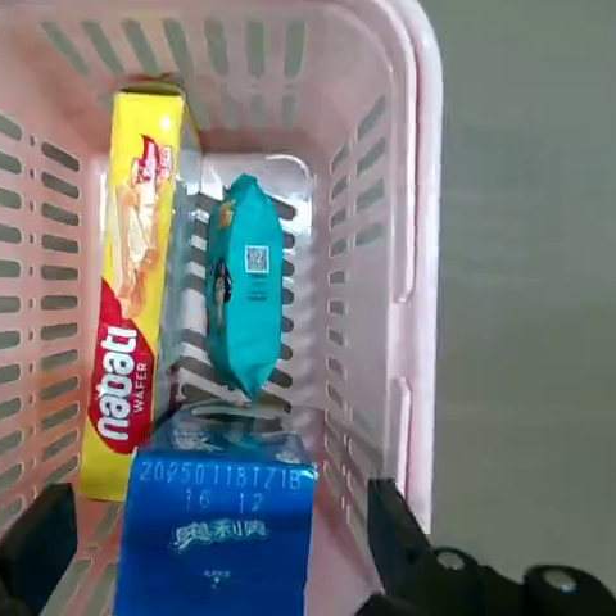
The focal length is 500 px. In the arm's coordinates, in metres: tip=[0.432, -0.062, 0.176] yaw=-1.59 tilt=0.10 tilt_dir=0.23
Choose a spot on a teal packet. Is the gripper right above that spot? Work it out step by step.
Teal packet: at (244, 238)
Spot straight below the gripper: (226, 484)
Offset right in the image ~ 0.001 m
Offset up in the image ~ 0.092 m
Image right, in the arm's axes = (cos(yaw), sin(yaw)) = (cos(-1.59), sin(-1.59)) = (-0.019, -1.000)
Image up, in the arm's axes = (-sin(yaw), cos(yaw)) = (1.000, -0.019)
Move = offset right * image right + offset up * image up = 0.001 * (-0.019, -1.000) + 0.092 * (1.000, -0.019) = (0.092, -0.003) m
Target = tip + move = (0.432, -0.062) + (0.092, -0.003) = (0.524, -0.065) m
Length of the move = sqrt(0.092**2 + (-0.003)**2) = 0.092 m
Lined up (within 0.02 m)? 0.092 >= 0.02, so no
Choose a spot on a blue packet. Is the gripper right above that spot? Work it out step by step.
Blue packet: at (216, 539)
Spot straight below the gripper: (226, 484)
Offset right in the image ~ -0.003 m
Offset up in the image ~ -0.016 m
Image right, in the arm's axes = (cos(yaw), sin(yaw)) = (cos(-1.59), sin(-1.59)) = (-0.019, -1.000)
Image up, in the arm's axes = (-sin(yaw), cos(yaw)) = (1.000, -0.019)
Move = offset right * image right + offset up * image up = -0.003 * (-0.019, -1.000) + (-0.016) * (1.000, -0.019) = (-0.016, 0.003) m
Target = tip + move = (0.432, -0.062) + (-0.016, 0.003) = (0.416, -0.059) m
Length of the move = sqrt((-0.016)**2 + 0.003**2) = 0.016 m
Lined up (within 0.02 m)? 0.016 < 0.02, so yes
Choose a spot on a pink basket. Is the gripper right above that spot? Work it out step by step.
Pink basket: at (316, 95)
Spot straight below the gripper: (226, 484)
Offset right in the image ~ 0.039 m
Offset up in the image ~ 0.161 m
Image right, in the arm's axes = (cos(yaw), sin(yaw)) = (cos(-1.59), sin(-1.59)) = (-0.019, -1.000)
Image up, in the arm's axes = (-sin(yaw), cos(yaw)) = (1.000, -0.019)
Move = offset right * image right + offset up * image up = 0.039 * (-0.019, -1.000) + 0.161 * (1.000, -0.019) = (0.160, -0.042) m
Target = tip + move = (0.432, -0.062) + (0.160, -0.042) = (0.592, -0.104) m
Length of the move = sqrt(0.160**2 + (-0.042)**2) = 0.165 m
Lined up (within 0.02 m)? 0.165 >= 0.02, so no
